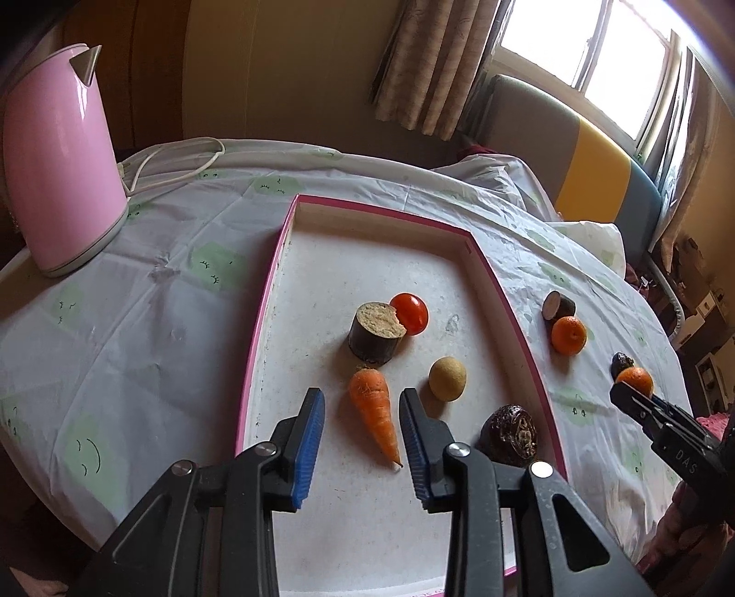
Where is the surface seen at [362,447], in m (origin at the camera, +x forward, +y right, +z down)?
(0.146, 0.001, 0.070)

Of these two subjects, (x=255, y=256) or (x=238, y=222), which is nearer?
(x=255, y=256)

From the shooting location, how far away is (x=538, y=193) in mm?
668

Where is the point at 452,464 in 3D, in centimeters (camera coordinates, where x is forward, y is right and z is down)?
(7.3, 2.7, 4.2)

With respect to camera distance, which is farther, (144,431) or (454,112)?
(454,112)

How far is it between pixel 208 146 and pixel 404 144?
93.0cm

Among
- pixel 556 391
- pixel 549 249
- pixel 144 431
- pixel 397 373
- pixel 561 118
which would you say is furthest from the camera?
pixel 561 118

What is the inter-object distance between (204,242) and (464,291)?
0.812 feet

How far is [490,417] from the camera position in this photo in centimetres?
16.0

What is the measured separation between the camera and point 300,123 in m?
1.049

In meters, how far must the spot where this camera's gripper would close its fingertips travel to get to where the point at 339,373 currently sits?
0.044

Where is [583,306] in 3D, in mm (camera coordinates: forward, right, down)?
(312, 318, -20)

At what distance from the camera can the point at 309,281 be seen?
8.50 inches

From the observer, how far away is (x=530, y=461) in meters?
0.143

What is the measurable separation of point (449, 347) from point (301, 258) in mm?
140

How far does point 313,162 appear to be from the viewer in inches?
13.84

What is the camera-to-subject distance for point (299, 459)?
7.5 cm

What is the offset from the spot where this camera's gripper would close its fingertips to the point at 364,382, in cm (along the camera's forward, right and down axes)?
(2.2, 0.2, -0.1)

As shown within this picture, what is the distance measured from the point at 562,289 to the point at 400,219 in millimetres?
256

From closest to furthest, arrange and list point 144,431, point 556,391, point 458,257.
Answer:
point 144,431 → point 556,391 → point 458,257

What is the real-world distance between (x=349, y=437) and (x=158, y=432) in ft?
0.373

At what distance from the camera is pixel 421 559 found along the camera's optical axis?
109 millimetres

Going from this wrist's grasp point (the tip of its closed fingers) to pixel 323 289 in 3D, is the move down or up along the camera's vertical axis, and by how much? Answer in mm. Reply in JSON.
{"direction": "up", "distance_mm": 59}

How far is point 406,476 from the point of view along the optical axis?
0.460ft

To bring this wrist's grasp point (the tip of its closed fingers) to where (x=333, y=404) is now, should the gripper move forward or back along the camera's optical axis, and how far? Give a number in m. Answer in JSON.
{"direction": "forward", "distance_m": 0.028}

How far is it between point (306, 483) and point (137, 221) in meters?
0.330
